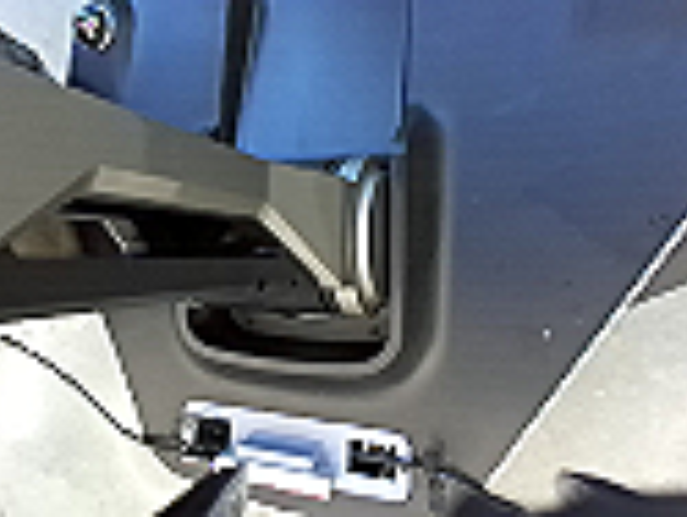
What's the 3D distance the spot at x=634, y=376 to the spot at x=123, y=35 (centimetres)? Leave out the unit.
Answer: 72.6
What's the 3D distance the spot at x=530, y=156 to the spot at x=634, y=321 (centimetres)? Leave out the unit.
Answer: 35.7
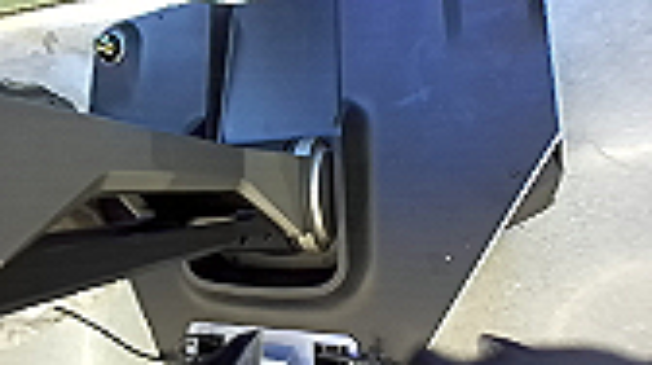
What's the 3D distance the spot at x=529, y=40 to the spot at x=576, y=320 (centimetres)? Leave out the unit.
Answer: 48.4
What's the 3D distance the spot at x=622, y=165 to the spot at x=362, y=331 (centimetres)? Leave out the unit.
Answer: 52.8
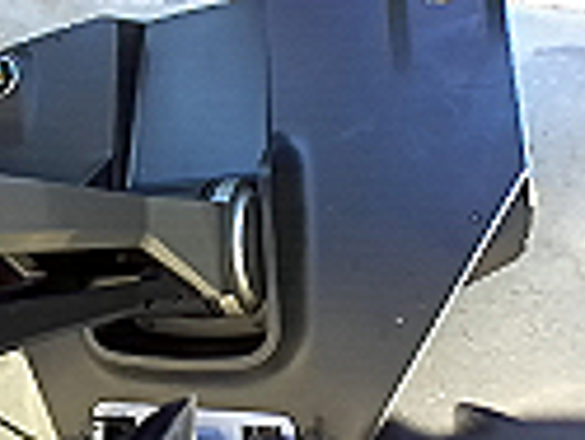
What's the 3D distance the spot at x=301, y=255 to the spot at x=128, y=49 (centimetres)? Leave out the unit.
Answer: 35.6
What's the 3D distance the spot at x=203, y=404 to the spot at x=395, y=372 (centimetres)? Leave out the unit.
Answer: 18.9
